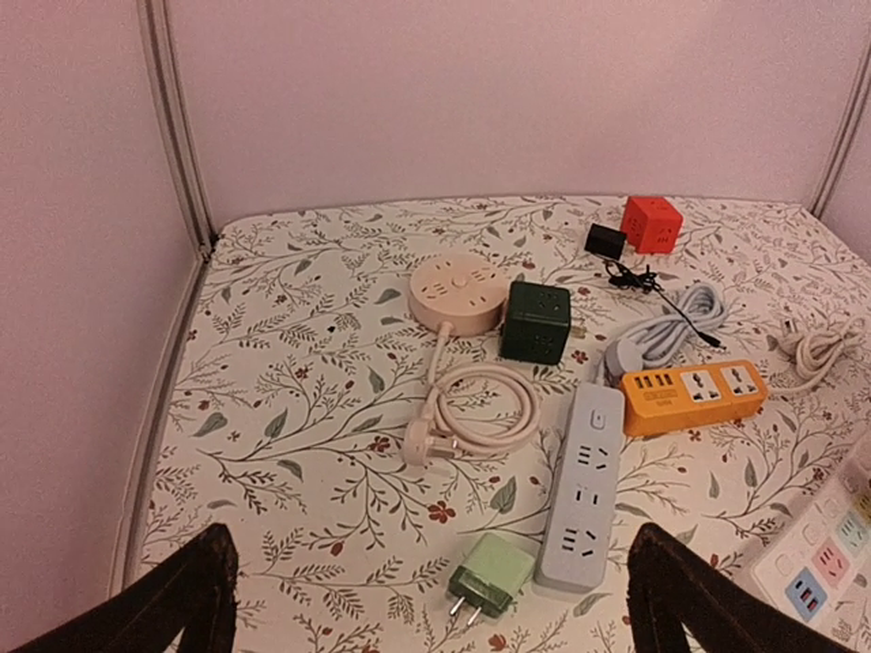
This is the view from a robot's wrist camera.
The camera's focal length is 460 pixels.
Q: With 12 o'clock as straight ahead, which is closer to the direction of the grey power strip @ [573, 557] for a viewer in front of the camera looking back at it: 9 o'clock or 3 o'clock?
A: 9 o'clock
Q: With a gradient filter shading the lower part of the frame, which of the grey power strip @ [573, 557] or the dark green cube adapter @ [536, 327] receives heavier shading?
A: the grey power strip
Q: For the orange power strip @ [675, 397] to have a smaller x coordinate than the dark green cube adapter, which way must the x-axis increase across the image: left or right?
A: left
Q: If this shot were displayed unmirrored, unlike a selfie preview, is the orange power strip @ [675, 397] on the right or left of the dark green cube adapter?
A: right
Q: If you slide a card upward over the picture from the bottom, which of the dark green cube adapter or the grey power strip @ [573, 557] disappears sooner?
A: the grey power strip
Q: Gripper's trailing side when heading for the grey power strip @ [573, 557], camera view: left or right?
A: left
